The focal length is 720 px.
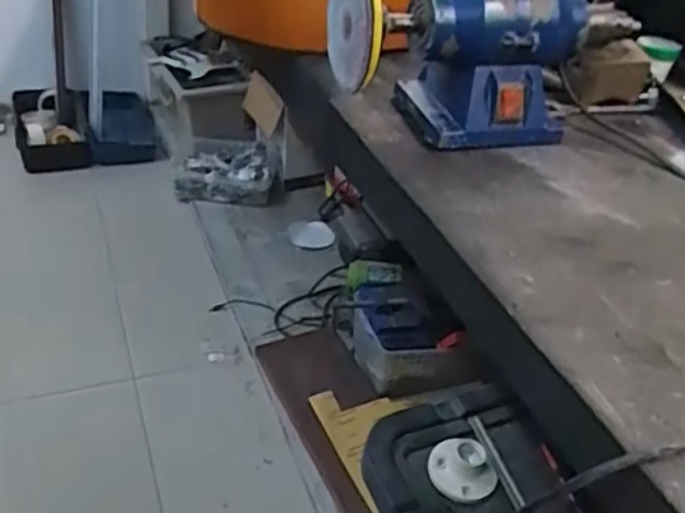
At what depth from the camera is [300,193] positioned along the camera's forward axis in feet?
6.599

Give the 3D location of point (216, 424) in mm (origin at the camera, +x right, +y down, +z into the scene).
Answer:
(-233, 311, 1325)

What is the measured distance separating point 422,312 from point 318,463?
0.348 m

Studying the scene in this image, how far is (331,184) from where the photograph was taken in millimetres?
1985

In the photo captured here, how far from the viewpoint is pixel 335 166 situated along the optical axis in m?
1.906

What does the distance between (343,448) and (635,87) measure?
2.580 feet

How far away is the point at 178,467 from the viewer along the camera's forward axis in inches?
48.67

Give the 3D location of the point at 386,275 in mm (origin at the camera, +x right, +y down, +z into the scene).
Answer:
(96, 40, 1564)

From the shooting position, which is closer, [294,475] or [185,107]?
[294,475]

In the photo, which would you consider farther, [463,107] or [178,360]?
[178,360]

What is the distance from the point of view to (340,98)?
2.465 ft

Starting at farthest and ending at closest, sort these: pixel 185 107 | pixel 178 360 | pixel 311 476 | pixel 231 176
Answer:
1. pixel 185 107
2. pixel 231 176
3. pixel 178 360
4. pixel 311 476

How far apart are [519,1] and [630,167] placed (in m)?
0.195

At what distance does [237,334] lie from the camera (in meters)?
1.544

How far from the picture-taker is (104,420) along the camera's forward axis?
1.342 meters

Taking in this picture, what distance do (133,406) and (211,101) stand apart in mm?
1066

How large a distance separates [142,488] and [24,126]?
1179 mm

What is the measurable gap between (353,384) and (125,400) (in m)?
0.435

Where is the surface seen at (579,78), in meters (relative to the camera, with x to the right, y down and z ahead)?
(0.268, -0.202, 0.810)

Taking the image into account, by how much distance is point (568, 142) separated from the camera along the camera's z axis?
2.408 feet

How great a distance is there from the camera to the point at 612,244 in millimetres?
584

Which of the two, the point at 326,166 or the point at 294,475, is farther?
the point at 326,166

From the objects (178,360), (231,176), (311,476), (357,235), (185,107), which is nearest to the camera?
(311,476)
